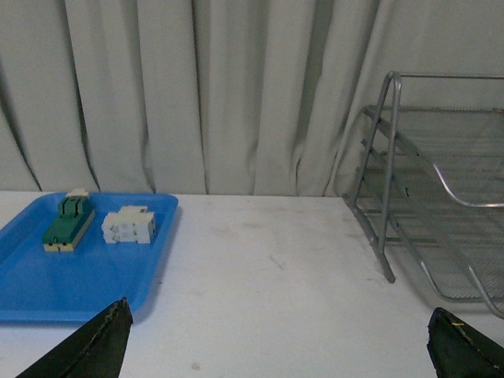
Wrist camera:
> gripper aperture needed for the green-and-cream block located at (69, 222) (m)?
roughly 0.052 meters
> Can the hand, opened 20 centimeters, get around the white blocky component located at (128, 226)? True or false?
true
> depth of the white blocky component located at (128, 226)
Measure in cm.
Looks like 58.0 centimeters.
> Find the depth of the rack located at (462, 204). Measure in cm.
It's about 39.8 centimeters away.
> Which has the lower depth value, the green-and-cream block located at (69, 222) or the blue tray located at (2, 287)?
The blue tray is the nearer one.
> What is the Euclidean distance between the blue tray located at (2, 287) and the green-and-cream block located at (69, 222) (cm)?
Best guess: 13.5 centimeters.
